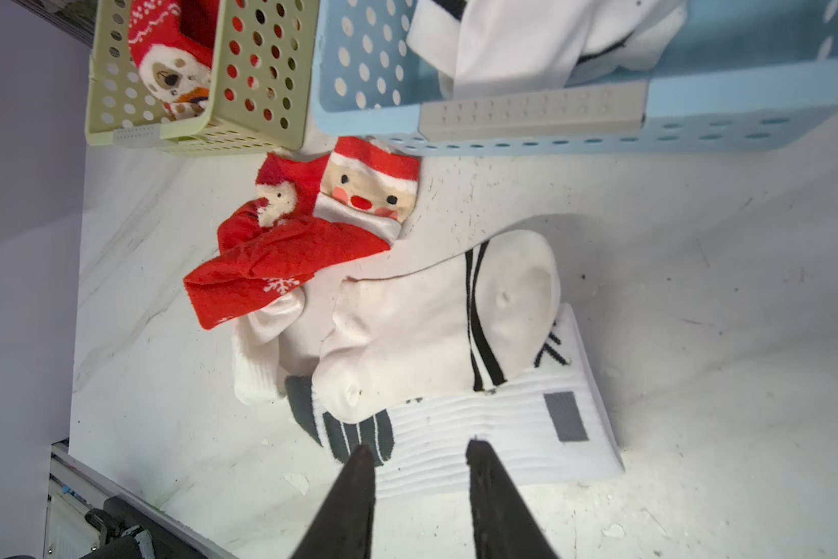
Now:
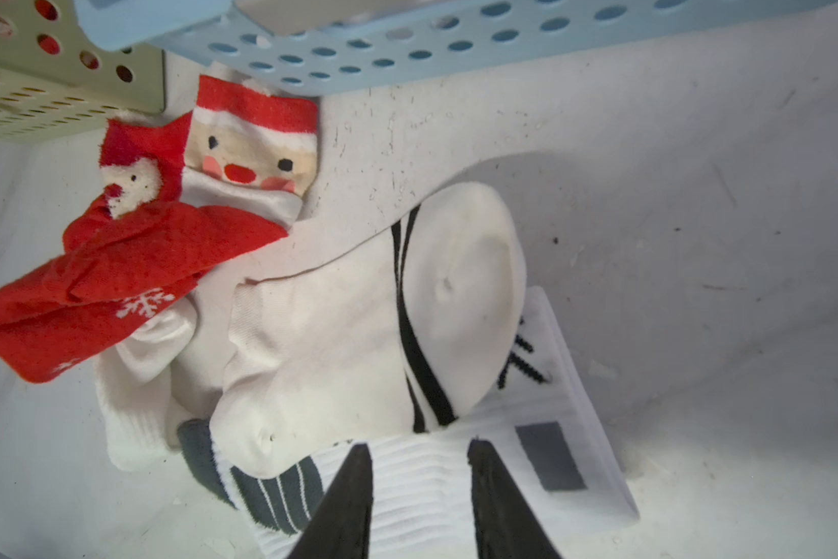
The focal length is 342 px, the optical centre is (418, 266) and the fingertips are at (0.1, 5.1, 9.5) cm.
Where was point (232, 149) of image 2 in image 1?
[358, 185]
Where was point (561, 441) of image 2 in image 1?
[574, 406]
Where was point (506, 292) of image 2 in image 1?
[546, 305]
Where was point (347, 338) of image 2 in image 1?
[425, 326]
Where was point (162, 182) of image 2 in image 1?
[298, 200]
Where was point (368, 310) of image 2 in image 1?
[443, 308]
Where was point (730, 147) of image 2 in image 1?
[706, 229]
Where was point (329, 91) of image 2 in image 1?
[431, 154]
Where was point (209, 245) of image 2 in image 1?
[340, 250]
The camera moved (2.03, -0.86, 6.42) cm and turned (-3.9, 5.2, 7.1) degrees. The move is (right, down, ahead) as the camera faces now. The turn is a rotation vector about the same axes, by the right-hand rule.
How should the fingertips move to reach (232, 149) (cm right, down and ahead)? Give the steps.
Same point in image 1: (358, 185)
Lens distortion: small
With the camera's turn undone = (358, 185) rotated by (3.9, -5.2, -7.1) degrees = (313, 168)
Parallax in x = 313 - 232 = 81 px
Pixels from centre = 313 - 418 = -105 px
Depth = (focal length × move right - pixels from centre × move ahead) / parallax = (342 × 2.03 - (-105) × 6.42) / 81 = (694.26 - (-674.1)) / 81 = 1368.36 / 81 = 16.9 cm
Right of the camera ≈ -9.2 cm
Down from the camera ≈ -5.3 cm
From the fingertips = (right, down, depth) - fingertips = (-9.2, -5.3, 16.9) - (0.1, 5.1, 9.5) = (-9.3, -10.4, 7.4) cm
Between the fingers? no
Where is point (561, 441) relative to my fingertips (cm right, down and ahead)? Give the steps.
Same point in image 1: (574, 406)
Lens distortion: small
With the camera's turn undone = (574, 406) rotated by (3.9, -5.2, -7.1) degrees = (548, 358)
Parallax in y = 358 - 441 = -83 px
Pixels from centre = 358 - 266 = 92 px
Depth = (focal length × move down - pixels from centre × move ahead) / parallax = (342 × (-0.86) - 92 × 6.42) / (-83) = (-294.12 - 590.64) / (-83) = -884.76 / (-83) = 10.7 cm
Right of the camera ≈ 4.5 cm
Down from the camera ≈ 5.1 cm
From the fingertips = (right, down, depth) - fingertips = (4.5, 5.1, 10.7) - (0.1, 5.1, 9.5) = (4.4, 0.0, 1.2) cm
Between the fingers? maybe
